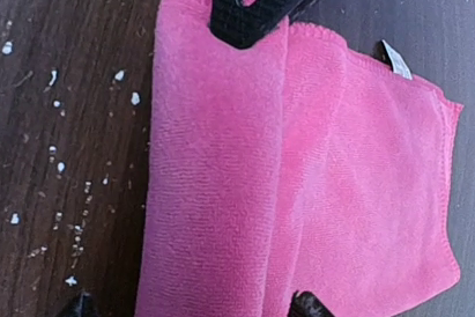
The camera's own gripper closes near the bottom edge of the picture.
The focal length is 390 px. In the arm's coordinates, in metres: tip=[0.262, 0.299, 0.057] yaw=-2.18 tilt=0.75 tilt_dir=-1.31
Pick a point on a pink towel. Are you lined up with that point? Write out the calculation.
Pink towel: pixel (302, 159)
Going straight down, the gripper lands at: (154, 289)
Offset right in the picture: about 0.065 m
Offset up in the picture: about 0.040 m
Picture right, in the arm's axes = (cos(yaw), sin(yaw)) = (cos(-2.18), sin(-2.18)) = (-0.572, -0.820)
Picture up, in the arm's axes = (-sin(yaw), cos(yaw)) = (0.820, -0.572)
Move = offset right * picture right + offset up * picture up = 0.065 * (-0.572, -0.820) + 0.040 * (0.820, -0.572) = (-0.004, -0.076) m
New position = tip + move = (0.262, 0.299) + (-0.004, -0.076) = (0.258, 0.223) m
Distance to move = sqrt((-0.004)^2 + (-0.076)^2) = 0.076 m
Lined up (within 0.02 m)? 0.076 >= 0.02, so no
